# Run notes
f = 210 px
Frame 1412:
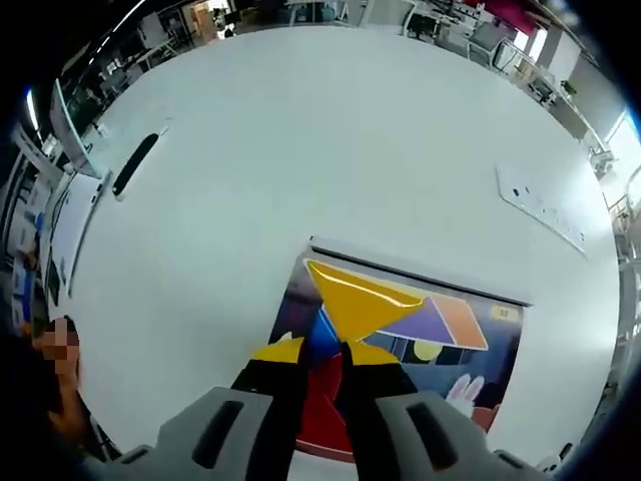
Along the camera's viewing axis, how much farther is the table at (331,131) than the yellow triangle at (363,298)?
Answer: Roughly 7.5 cm.
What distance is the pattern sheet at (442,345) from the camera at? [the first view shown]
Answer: Roughly 11.6 cm.
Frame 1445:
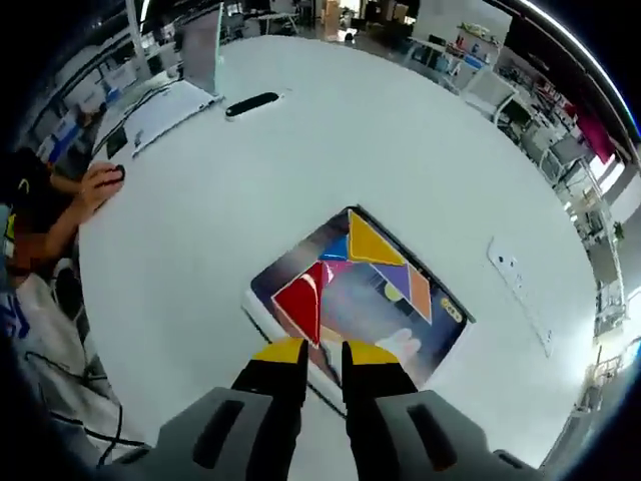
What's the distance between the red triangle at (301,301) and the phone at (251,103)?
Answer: Roughly 39.2 cm.
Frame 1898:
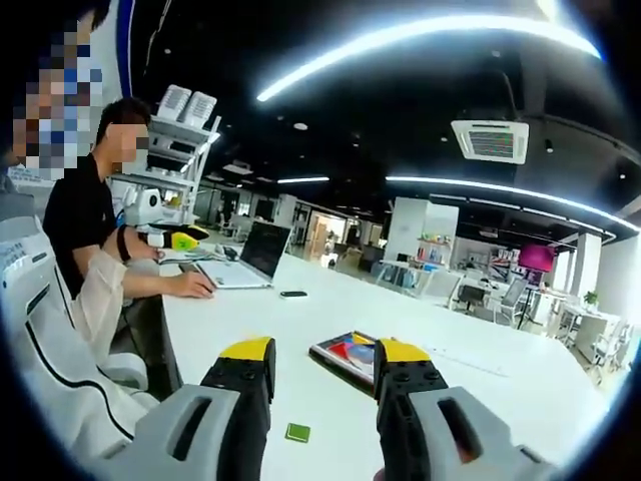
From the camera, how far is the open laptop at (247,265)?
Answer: Roughly 99.8 cm.
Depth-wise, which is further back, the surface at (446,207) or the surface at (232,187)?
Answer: The surface at (232,187).
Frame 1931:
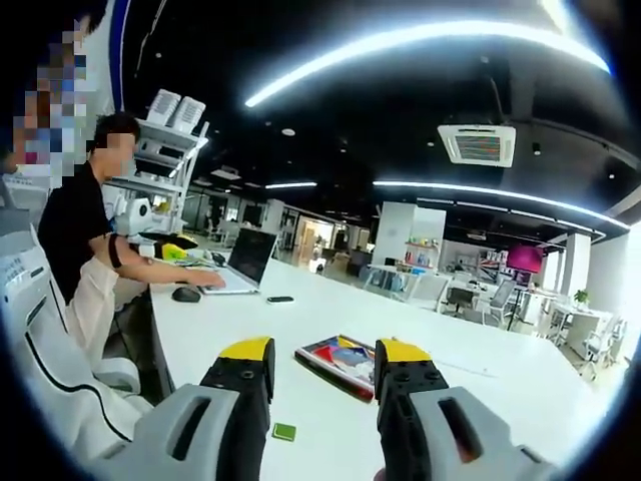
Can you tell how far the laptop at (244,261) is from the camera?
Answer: Roughly 95.7 cm.
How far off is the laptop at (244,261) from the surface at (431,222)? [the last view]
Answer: Roughly 369.7 cm.
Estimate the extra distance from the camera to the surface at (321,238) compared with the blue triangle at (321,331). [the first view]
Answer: Roughly 3.9 cm.
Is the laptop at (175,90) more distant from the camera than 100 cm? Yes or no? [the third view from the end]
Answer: No.
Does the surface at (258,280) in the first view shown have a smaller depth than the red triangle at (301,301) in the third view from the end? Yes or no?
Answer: Yes.
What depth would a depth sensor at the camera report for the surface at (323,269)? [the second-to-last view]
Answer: Roughly 149.6 cm.
